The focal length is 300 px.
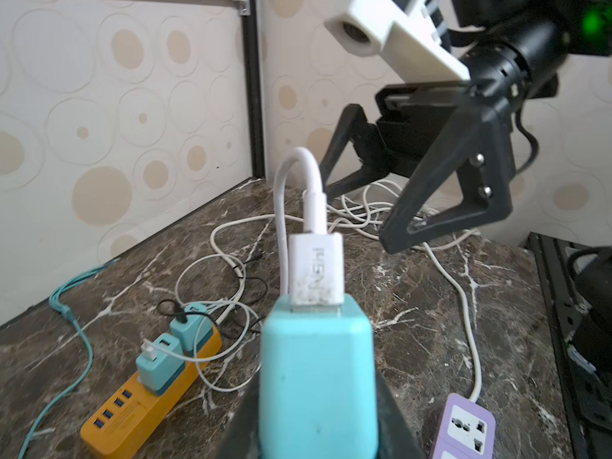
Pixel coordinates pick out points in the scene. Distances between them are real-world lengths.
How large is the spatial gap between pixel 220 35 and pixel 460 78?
0.680 m

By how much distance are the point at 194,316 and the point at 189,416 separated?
0.102m

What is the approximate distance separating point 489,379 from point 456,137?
36.1cm

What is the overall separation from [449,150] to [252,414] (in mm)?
141

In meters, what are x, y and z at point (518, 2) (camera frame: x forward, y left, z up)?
(0.187, -0.140, 0.140)

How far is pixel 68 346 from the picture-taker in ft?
1.400

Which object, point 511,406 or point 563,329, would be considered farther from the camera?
point 563,329

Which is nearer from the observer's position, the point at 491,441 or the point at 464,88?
the point at 464,88

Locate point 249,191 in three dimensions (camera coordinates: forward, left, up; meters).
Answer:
(0.800, 0.148, 0.095)

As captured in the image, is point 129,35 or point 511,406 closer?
point 511,406

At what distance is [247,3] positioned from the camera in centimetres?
70.2

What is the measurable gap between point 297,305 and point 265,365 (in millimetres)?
14

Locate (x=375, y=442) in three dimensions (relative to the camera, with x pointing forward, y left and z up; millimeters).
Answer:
(65, -15, -42)

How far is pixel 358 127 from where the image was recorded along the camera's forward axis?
0.239m

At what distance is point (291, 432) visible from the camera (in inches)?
2.50

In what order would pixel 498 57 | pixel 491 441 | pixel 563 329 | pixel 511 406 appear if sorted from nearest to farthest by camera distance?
pixel 498 57 < pixel 491 441 < pixel 511 406 < pixel 563 329

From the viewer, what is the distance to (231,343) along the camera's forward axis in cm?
43.2

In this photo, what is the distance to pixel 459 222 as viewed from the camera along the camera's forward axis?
17.3 cm

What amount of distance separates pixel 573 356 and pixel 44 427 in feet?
2.120

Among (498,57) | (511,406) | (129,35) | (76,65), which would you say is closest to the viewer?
(498,57)

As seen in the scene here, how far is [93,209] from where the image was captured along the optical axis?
0.562 m

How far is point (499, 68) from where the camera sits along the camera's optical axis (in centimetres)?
19.1

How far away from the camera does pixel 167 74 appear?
611 mm
